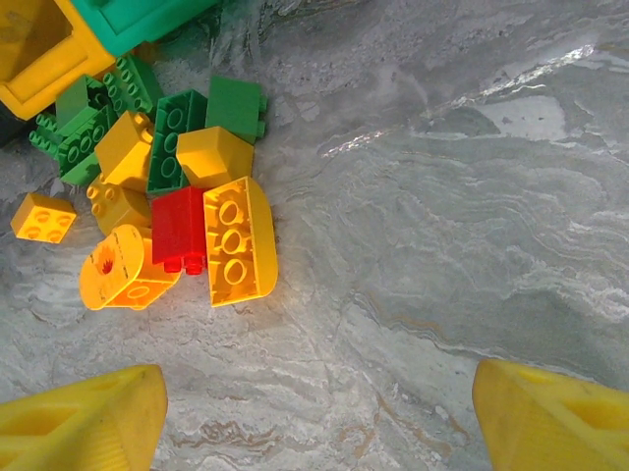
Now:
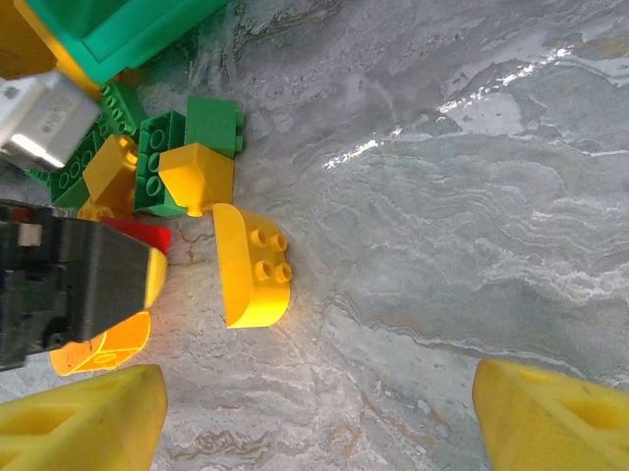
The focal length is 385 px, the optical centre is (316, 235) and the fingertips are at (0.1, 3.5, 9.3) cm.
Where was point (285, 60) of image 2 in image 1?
[314, 45]
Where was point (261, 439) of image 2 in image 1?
[270, 432]
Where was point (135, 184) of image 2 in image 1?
[149, 164]
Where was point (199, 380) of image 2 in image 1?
[206, 368]
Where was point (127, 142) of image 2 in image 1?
[142, 120]
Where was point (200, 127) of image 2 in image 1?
[222, 109]
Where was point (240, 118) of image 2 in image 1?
[263, 102]
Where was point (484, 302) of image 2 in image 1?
[511, 312]
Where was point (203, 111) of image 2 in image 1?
[226, 93]
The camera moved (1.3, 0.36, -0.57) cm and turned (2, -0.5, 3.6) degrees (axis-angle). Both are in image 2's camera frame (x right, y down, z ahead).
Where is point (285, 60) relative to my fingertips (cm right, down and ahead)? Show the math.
Match in image 1: (314, 45)
Lens distortion: small
Without the rotation = (314, 45) rotated by (-2, 0.5, -3.6) degrees = (306, 62)
Shift in x = 306 − 285 = 21 px
Pixels from centre = 306 − 316 = -10 px
Depth = (focal length × move right − pixels from centre × move ahead) / shift = (385 × 1.3 − (-10) × (-0.57)) / 21 = (500.5 − 5.7) / 21 = 494.8 / 21 = 23.6 cm
Right of the camera = (x − centre x) × depth / focal length = (285 − 316) × 23.6 / 385 = -1.9 cm
Down from the camera = (y − centre y) × depth / focal length = (60 − 235) × 23.6 / 385 = -10.7 cm
From the fingertips = (right, down, depth) − fingertips = (-1.9, -10.7, 23.6) − (0.1, 3.5, 9.3) = (-2.0, -14.2, 14.3) cm
Would the fingertips close on that exact spot? no
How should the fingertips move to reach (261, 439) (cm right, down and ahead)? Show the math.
Match in image 1: (270, 432)
Lens distortion: small
Without the rotation = (270, 432) rotated by (-2, 0.5, -3.6) degrees = (286, 452)
Shift in x = 286 − 261 = 25 px
Pixels from centre = 286 − 316 = -30 px
Depth = (focal length × move right − pixels from centre × move ahead) / shift = (385 × 1.3 − (-30) × (-0.57)) / 25 = (500.5 − 17.1) / 25 = 483.4 / 25 = 19.3 cm
Right of the camera = (x − centre x) × depth / focal length = (261 − 316) × 19.3 / 385 = -2.8 cm
Down from the camera = (y − centre y) × depth / focal length = (439 − 235) × 19.3 / 385 = 10.2 cm
From the fingertips = (right, down, depth) − fingertips = (-2.8, 10.2, 19.3) − (0.1, 3.5, 9.3) = (-2.9, 6.7, 10.0) cm
Would the fingertips close on that exact spot? no
